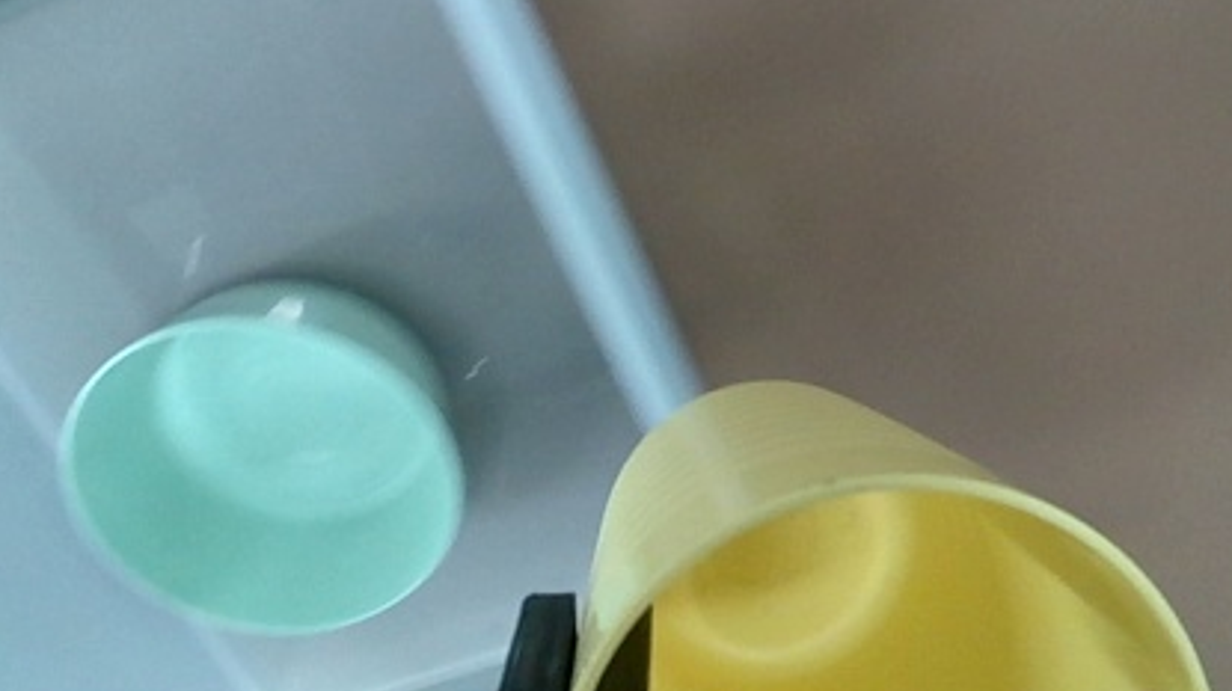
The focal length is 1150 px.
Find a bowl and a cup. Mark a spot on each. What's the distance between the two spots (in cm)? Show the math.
Bowl: at (265, 455), depth ≈ 41.0 cm
Cup: at (915, 662), depth ≈ 19.9 cm
Offset across the image ≈ 18.5 cm
Depth offset = 41.0 - 19.9 = 21.1 cm
Straight-line distance = √(offset across the image² + depth offset²) = √(18.5² + 21.1²) = 28.1 cm
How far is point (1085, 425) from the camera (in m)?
0.413
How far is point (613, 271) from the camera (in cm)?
38.1
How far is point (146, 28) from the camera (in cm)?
34.0
